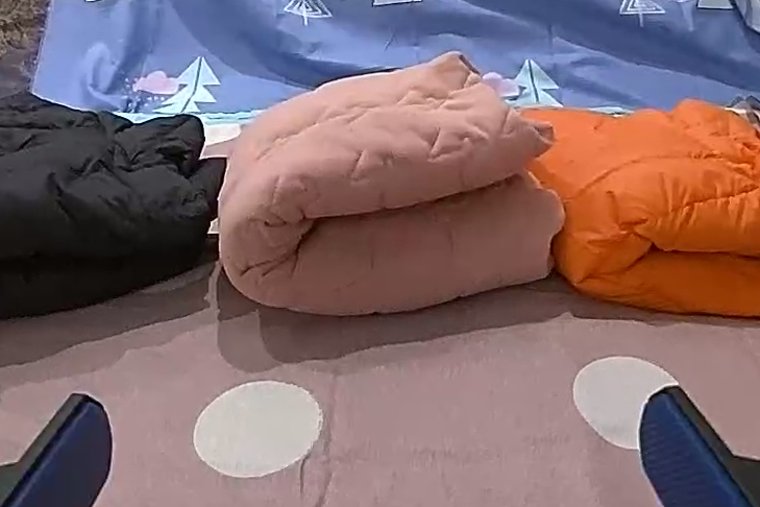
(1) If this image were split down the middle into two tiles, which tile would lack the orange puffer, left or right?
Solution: left
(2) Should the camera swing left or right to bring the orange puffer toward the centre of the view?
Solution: right
